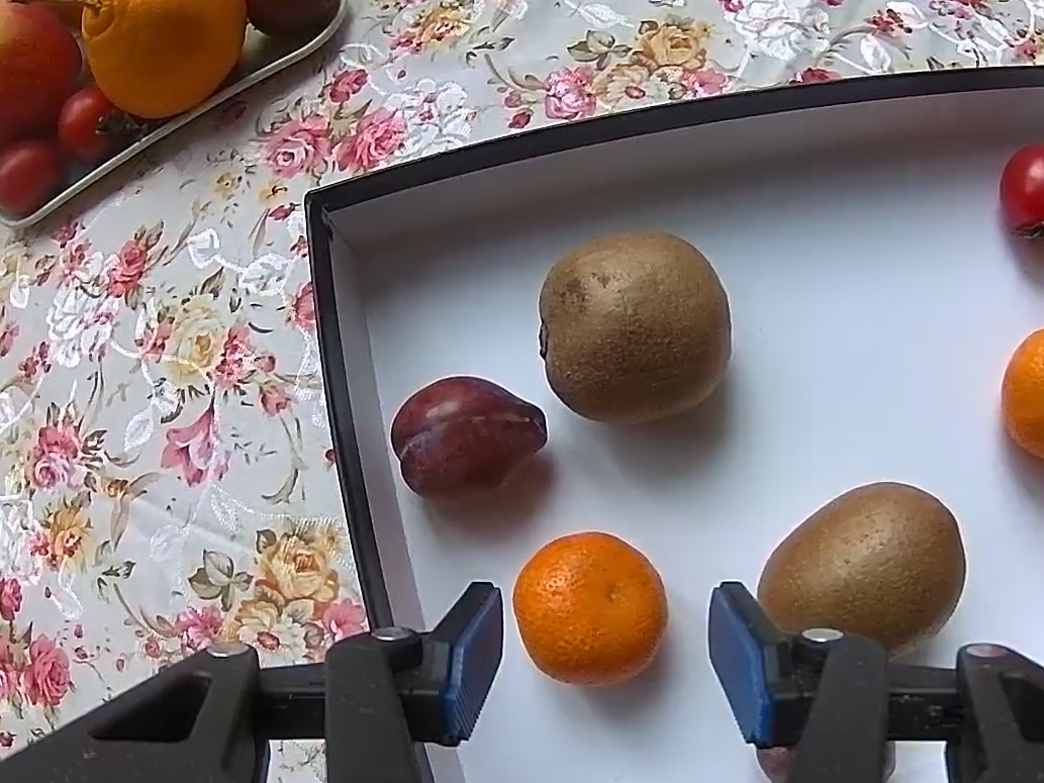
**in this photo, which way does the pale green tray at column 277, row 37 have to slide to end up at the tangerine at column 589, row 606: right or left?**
Right.

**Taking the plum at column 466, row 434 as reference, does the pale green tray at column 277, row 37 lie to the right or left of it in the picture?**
Left.

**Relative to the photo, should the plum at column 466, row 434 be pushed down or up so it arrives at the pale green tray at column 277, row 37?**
Up.

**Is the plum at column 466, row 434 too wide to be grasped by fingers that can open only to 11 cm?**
No.

